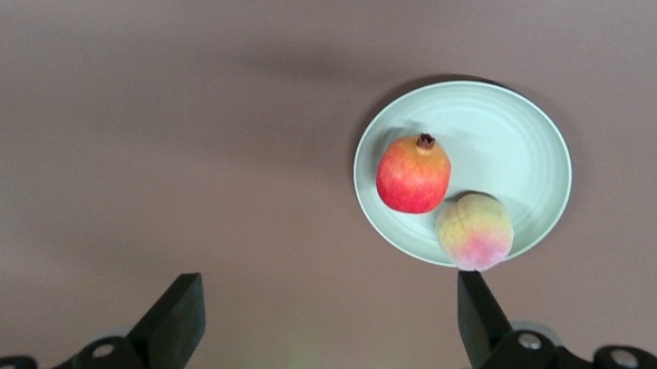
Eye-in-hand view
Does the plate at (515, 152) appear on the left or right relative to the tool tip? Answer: Right.
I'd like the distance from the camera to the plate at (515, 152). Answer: Around 0.453 m.
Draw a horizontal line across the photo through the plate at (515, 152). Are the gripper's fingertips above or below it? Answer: Below.
